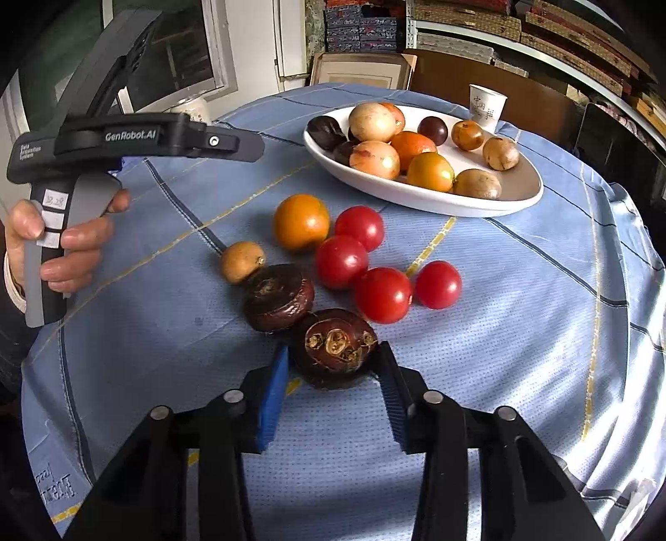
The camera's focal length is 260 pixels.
Depth-wise, of the surface at column 188, row 380 and the small brown fruit at column 241, row 261, the nearer is the surface at column 188, row 380.
Along the camera's viewing axis, the paper cup at column 486, row 106 is 30.7 cm out.
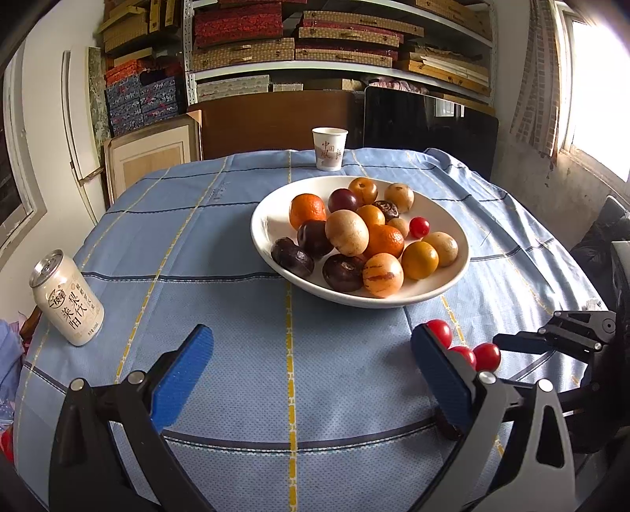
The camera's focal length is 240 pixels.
Depth-wise, of the paper cup at column 330, row 148 and the white bowl at column 461, row 272, the nearer is the white bowl.
Along the camera's viewing axis, the cloth at column 236, row 236 is 29.8 cm out.
